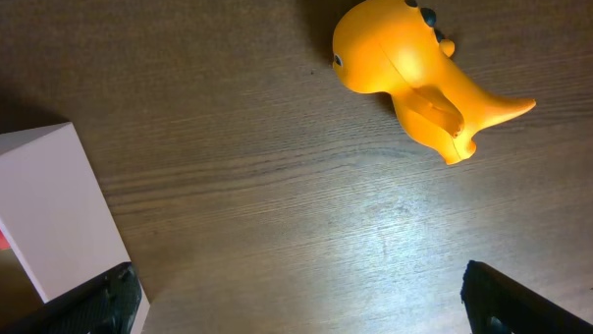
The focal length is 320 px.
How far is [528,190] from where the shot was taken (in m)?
0.34

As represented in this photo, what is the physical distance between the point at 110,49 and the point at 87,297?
0.21 meters

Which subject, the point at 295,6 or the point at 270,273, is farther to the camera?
the point at 270,273

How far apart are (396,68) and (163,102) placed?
0.17 meters

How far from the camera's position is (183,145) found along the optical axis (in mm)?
261

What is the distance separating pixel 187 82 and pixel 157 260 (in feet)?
0.55

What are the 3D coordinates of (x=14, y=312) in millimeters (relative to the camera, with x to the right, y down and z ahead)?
(-256, 132, 286)

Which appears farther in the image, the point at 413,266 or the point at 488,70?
the point at 413,266

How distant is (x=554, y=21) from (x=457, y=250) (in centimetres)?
23.8

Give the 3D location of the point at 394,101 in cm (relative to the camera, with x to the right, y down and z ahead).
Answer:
(7.2, -4.8, 23.3)

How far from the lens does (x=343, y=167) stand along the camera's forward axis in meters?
0.29

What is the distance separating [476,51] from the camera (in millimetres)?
274

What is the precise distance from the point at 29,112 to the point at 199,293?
0.692 ft

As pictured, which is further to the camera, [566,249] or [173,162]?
[566,249]

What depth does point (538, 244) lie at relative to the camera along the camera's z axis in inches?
14.62

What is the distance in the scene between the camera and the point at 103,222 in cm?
25.5

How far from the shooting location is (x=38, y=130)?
0.23m

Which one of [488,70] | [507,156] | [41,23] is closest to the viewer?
[41,23]

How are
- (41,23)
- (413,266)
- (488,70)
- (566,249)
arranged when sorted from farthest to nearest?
1. (566,249)
2. (413,266)
3. (488,70)
4. (41,23)

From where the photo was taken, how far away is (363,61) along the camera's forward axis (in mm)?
206

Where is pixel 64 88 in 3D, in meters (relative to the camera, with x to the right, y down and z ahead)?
(-0.172, -0.058, 0.231)

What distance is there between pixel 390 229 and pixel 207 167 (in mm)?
191

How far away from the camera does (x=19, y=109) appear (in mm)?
231
